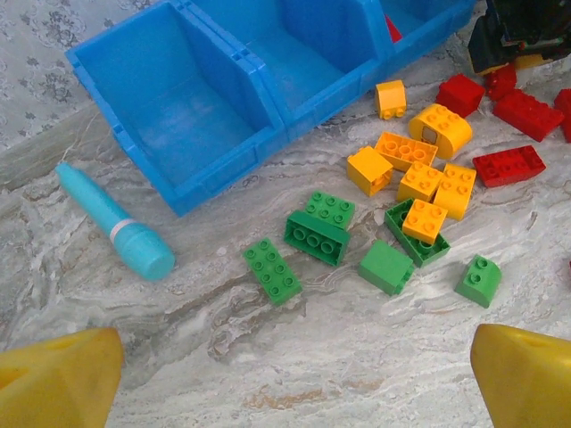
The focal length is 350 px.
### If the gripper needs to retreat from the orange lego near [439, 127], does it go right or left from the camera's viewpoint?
Left.

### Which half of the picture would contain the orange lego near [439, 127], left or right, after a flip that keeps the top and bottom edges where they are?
Left.

